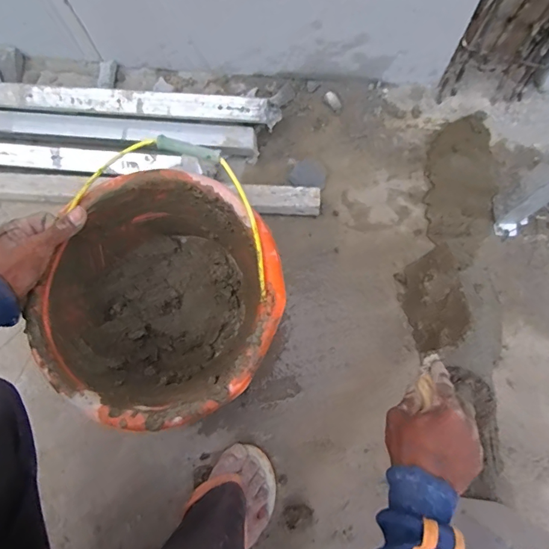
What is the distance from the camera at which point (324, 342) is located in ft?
2.13

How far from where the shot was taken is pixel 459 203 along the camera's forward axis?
68.2cm

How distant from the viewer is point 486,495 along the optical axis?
1.844ft

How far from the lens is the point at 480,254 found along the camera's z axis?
672mm

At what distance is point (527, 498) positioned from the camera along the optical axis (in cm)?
58.3

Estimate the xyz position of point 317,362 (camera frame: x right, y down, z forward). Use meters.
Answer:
(0.066, 0.135, 0.640)

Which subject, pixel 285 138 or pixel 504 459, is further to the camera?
pixel 285 138

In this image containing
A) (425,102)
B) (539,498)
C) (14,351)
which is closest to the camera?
(539,498)

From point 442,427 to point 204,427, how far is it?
1.164ft

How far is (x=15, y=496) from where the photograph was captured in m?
0.41

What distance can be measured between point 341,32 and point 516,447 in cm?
66.9

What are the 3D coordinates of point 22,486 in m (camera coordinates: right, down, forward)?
(-0.249, 0.210, 0.415)

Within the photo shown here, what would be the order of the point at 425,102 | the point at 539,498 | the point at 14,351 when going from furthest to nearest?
the point at 425,102
the point at 14,351
the point at 539,498

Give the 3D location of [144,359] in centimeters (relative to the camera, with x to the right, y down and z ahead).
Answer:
(-18.6, 12.2, 59.9)

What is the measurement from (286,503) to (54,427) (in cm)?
36.7

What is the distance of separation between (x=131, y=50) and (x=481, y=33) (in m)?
0.57

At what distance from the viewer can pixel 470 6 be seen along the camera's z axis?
581 mm

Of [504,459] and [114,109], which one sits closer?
[504,459]

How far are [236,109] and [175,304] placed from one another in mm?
318

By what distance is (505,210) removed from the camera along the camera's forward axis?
64.1cm

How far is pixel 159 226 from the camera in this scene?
1.972 feet

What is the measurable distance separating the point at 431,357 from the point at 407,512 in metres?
0.20

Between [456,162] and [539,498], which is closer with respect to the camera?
[539,498]
